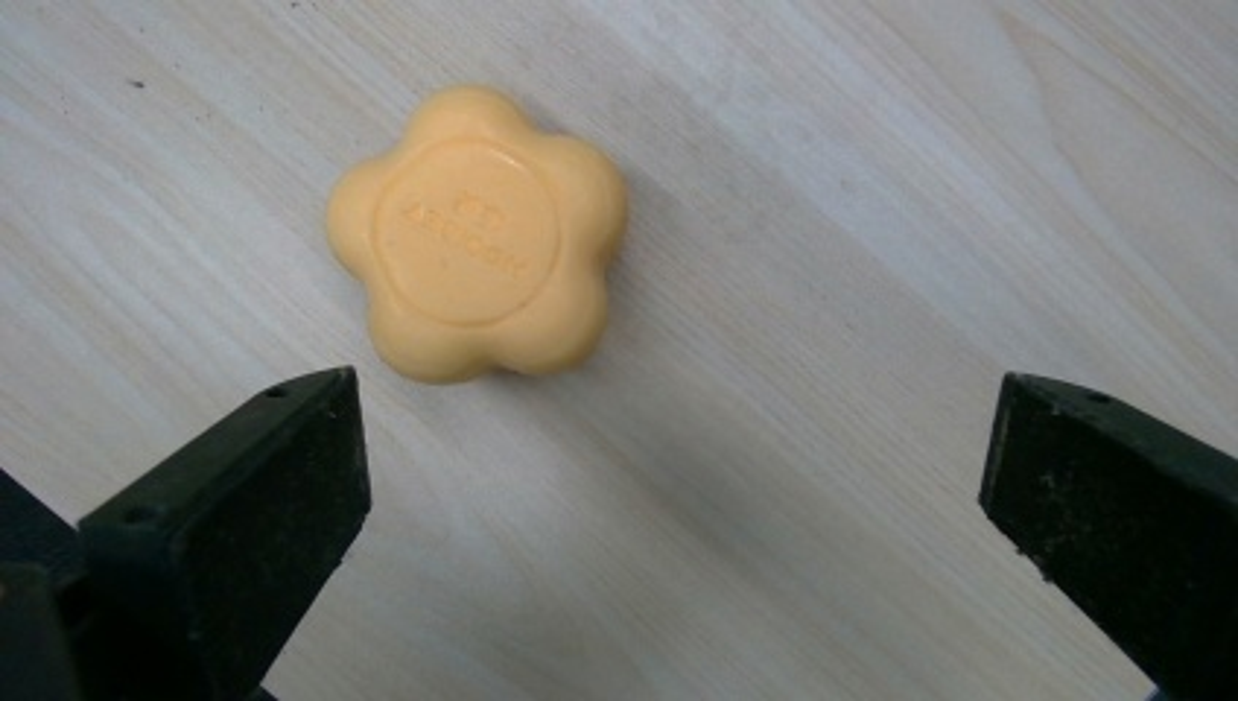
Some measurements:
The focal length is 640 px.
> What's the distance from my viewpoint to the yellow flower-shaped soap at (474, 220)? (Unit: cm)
12.9
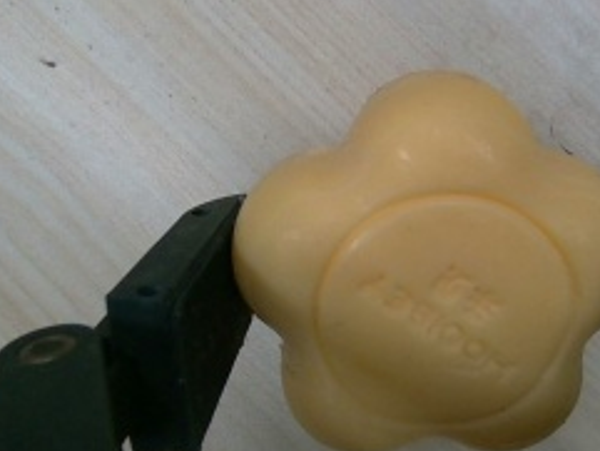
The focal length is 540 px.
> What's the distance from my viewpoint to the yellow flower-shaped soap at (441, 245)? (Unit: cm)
6.9
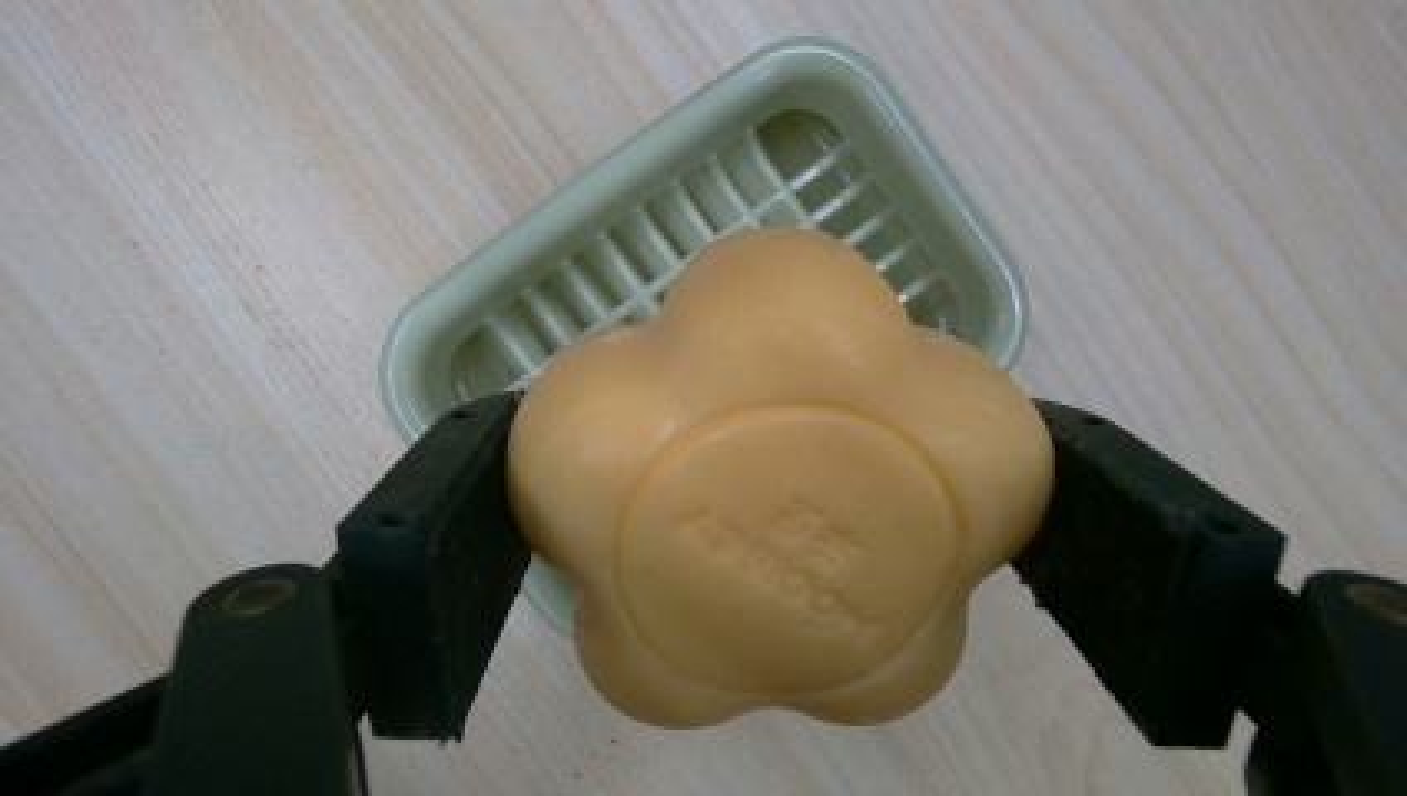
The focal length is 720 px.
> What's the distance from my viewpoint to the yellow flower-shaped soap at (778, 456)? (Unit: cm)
7.0
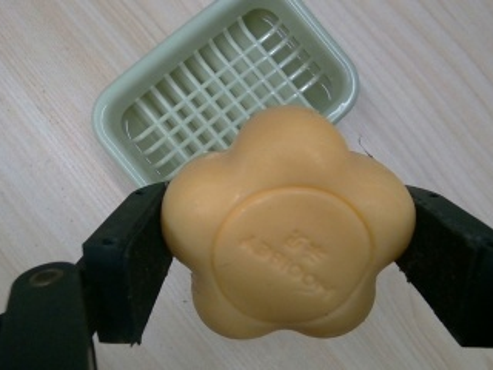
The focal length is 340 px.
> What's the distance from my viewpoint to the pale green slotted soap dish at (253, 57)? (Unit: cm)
18.4
